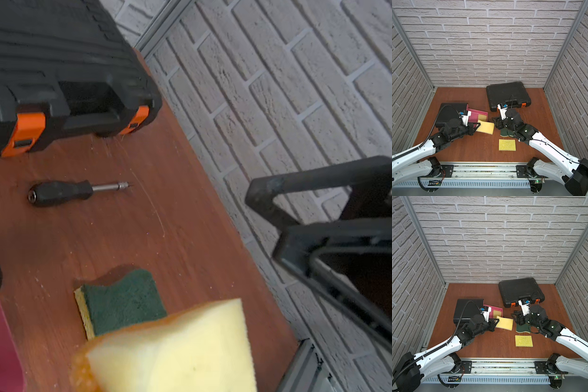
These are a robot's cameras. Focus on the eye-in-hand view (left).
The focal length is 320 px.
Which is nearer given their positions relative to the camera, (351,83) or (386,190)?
(386,190)

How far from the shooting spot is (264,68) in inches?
27.81

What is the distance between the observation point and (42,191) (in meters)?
0.316

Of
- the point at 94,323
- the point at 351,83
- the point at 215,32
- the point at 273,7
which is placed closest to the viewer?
the point at 94,323

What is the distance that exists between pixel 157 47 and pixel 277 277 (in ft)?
1.886

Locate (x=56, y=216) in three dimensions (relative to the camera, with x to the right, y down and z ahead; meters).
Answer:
(-0.160, 0.022, 0.340)

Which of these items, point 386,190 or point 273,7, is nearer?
point 386,190

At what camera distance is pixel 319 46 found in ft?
2.175

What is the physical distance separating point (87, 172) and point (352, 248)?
0.351 meters

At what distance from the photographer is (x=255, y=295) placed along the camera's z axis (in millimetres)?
623

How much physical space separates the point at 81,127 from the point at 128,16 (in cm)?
44.5

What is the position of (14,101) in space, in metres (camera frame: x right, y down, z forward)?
(-0.165, -0.081, 0.268)

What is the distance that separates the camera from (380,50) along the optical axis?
0.625 meters

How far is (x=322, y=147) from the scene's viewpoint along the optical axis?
669mm

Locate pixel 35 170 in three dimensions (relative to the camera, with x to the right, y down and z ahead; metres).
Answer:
(-0.190, -0.029, 0.348)

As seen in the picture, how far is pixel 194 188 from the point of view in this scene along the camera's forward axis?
647 millimetres

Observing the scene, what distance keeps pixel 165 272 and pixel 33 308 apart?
209mm

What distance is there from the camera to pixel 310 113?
0.675 m

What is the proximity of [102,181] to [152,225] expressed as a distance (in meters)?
0.099

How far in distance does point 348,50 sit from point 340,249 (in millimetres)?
591

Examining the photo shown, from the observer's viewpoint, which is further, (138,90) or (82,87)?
(138,90)

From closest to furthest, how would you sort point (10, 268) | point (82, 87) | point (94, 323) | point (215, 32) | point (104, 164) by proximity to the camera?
point (10, 268) → point (94, 323) → point (82, 87) → point (104, 164) → point (215, 32)

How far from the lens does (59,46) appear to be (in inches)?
14.56
